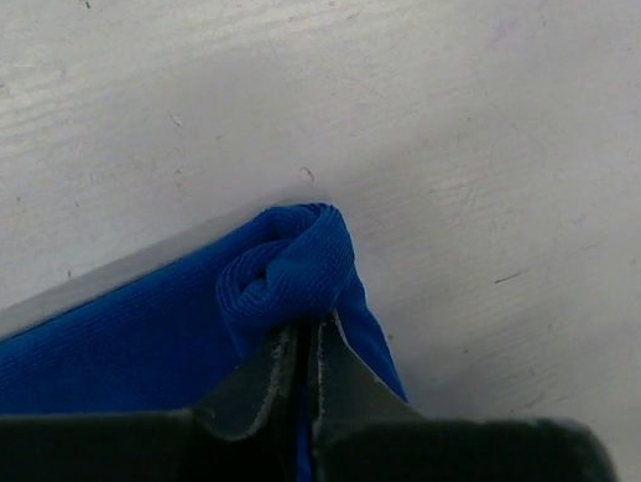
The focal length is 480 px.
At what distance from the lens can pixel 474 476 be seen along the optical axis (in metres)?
0.031

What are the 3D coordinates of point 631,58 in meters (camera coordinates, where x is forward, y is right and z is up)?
(0.154, 0.104, 0.061)

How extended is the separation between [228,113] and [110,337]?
0.254 ft

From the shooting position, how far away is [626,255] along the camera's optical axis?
177 millimetres

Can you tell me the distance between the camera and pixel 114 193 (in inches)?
5.68

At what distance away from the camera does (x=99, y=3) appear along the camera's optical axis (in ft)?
0.421

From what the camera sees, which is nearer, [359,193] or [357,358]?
[357,358]

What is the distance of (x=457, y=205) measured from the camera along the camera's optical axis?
161mm

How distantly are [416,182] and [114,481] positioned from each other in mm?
137

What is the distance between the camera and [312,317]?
0.130 m

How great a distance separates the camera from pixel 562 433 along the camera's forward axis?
3.3 cm

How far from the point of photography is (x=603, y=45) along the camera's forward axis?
0.151 m

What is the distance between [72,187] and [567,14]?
16.0cm

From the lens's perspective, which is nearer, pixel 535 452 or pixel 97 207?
pixel 535 452

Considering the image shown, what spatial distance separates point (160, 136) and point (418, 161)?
80mm

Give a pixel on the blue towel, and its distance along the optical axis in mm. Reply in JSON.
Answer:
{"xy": [120, 358], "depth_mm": 154}

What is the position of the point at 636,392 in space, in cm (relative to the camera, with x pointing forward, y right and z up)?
(19.9, 13.4, -6.4)

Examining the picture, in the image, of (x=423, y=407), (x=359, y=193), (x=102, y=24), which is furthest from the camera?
(x=423, y=407)
